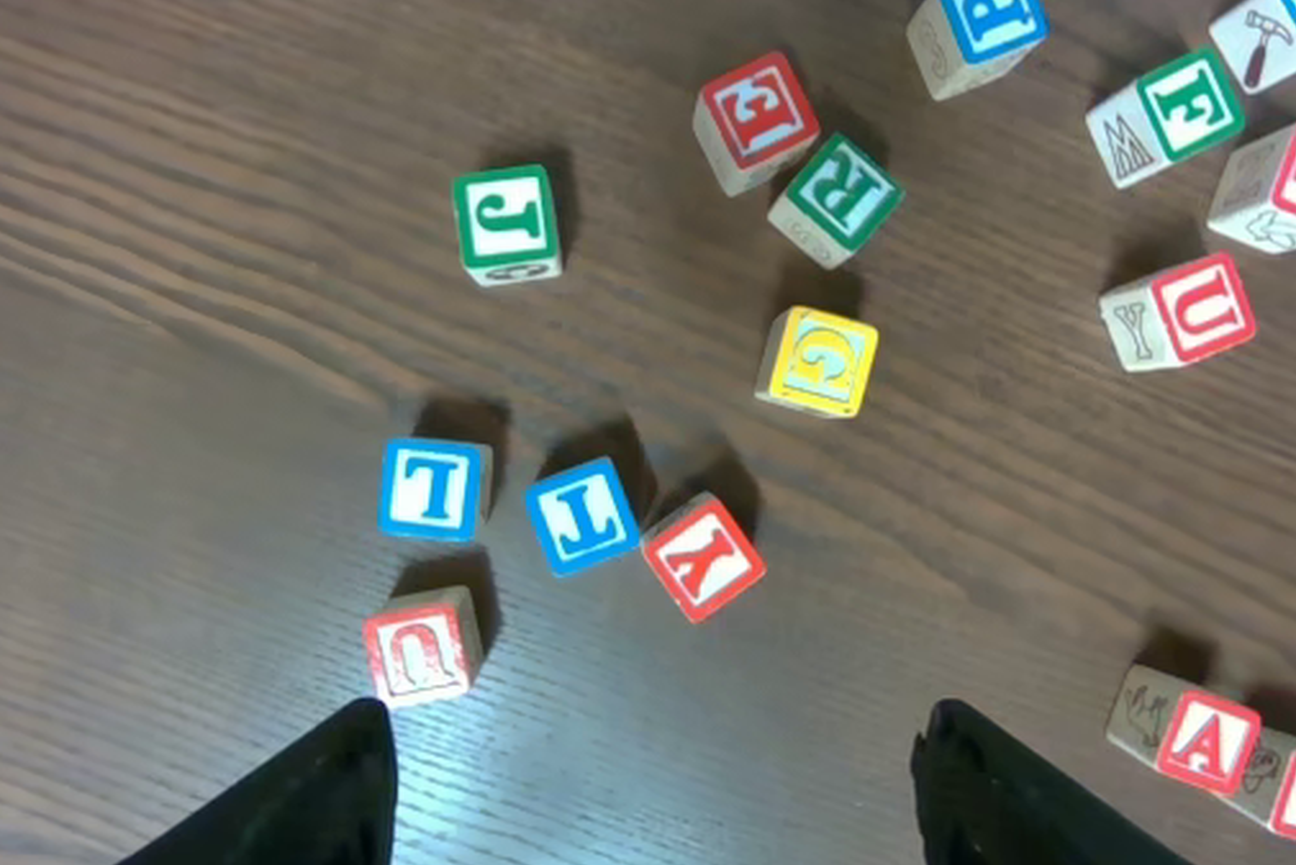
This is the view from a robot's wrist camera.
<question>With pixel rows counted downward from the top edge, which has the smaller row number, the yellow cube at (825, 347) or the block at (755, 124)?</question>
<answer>The block</answer>
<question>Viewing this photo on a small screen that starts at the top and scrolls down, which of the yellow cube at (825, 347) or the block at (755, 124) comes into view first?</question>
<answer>The block</answer>
